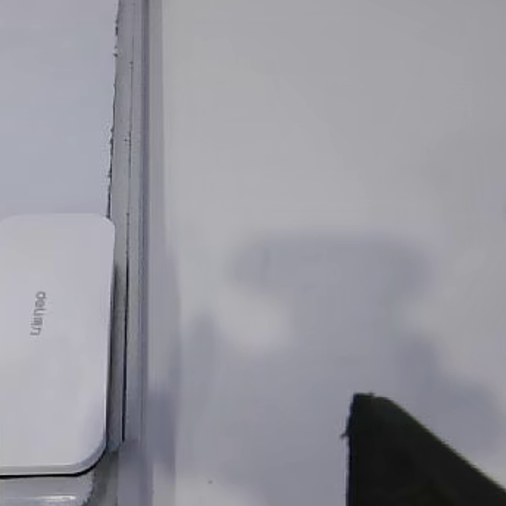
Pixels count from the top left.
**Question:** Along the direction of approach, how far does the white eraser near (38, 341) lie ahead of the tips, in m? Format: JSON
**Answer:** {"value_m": 0.173}

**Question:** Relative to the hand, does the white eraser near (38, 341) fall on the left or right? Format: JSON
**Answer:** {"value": "left"}

